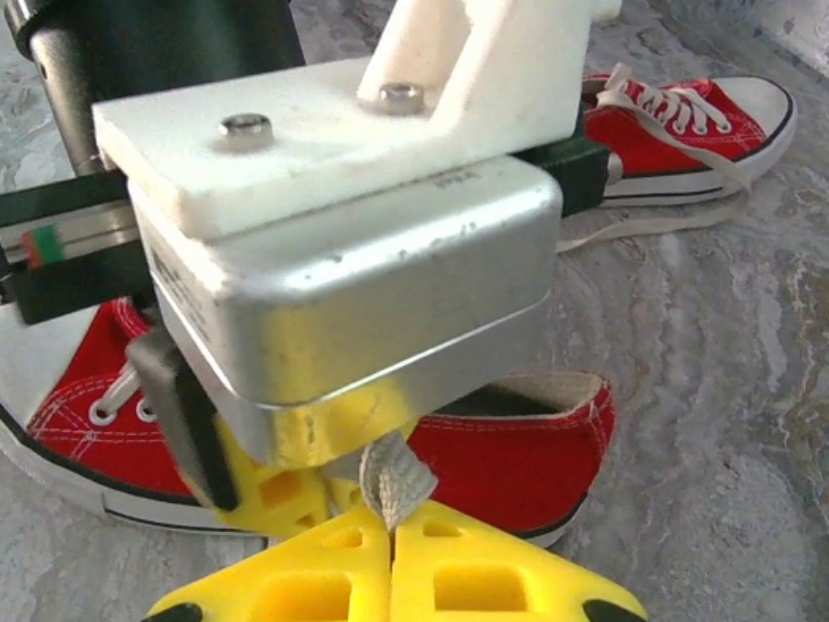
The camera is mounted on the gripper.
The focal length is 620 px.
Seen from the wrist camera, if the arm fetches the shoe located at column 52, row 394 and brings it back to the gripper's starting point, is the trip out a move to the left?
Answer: yes
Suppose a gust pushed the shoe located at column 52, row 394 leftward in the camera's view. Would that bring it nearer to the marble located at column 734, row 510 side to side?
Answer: no
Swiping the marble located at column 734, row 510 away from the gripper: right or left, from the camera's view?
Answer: right
